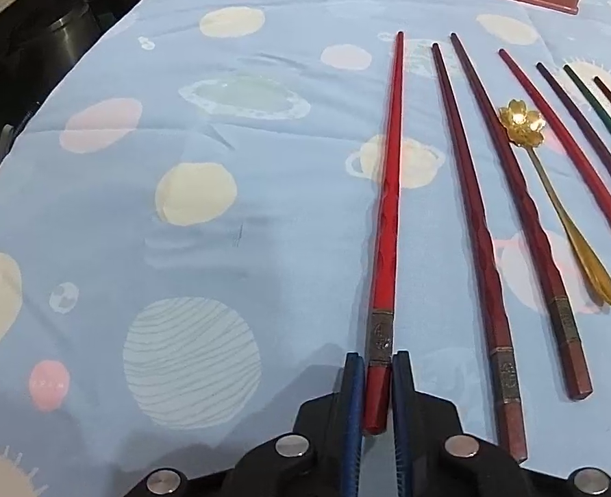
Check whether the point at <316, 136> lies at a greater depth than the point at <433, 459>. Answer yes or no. Yes
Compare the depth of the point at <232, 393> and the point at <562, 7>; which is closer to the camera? Looks like the point at <232, 393>.
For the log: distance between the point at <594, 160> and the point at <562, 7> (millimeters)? Close to 235 millimetres.
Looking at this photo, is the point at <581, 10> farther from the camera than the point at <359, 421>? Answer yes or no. Yes
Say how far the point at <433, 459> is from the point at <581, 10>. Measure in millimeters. Around 447 millimetres.
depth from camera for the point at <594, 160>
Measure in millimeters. Close to 185 millimetres.
